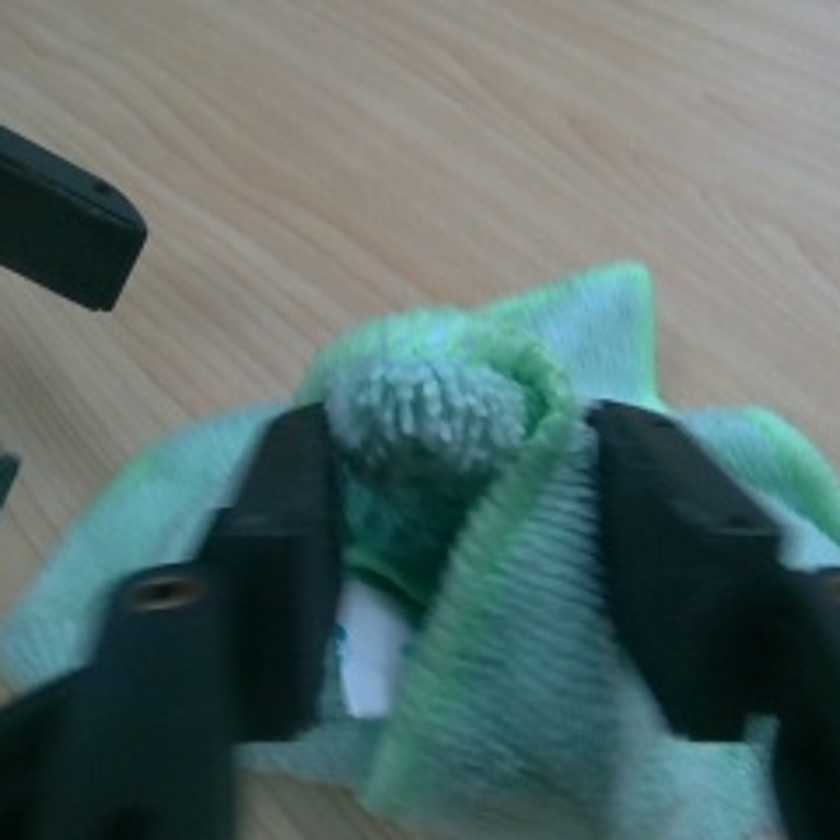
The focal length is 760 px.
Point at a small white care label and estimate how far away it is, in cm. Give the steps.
Position in the image: (372, 635)
Edge pixels: (374, 589), (374, 715)
Size in pixels = 715 - 589 = 126 px
Real size ≈ 1.6 cm
Distance from the camera = focal length * real size / size in pixels = 760 * 1.6 / 126 = 9.7 cm
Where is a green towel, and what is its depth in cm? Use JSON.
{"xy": [519, 747], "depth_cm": 8.9}
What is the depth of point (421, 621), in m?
0.10
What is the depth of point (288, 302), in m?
0.22
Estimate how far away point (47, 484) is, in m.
0.18
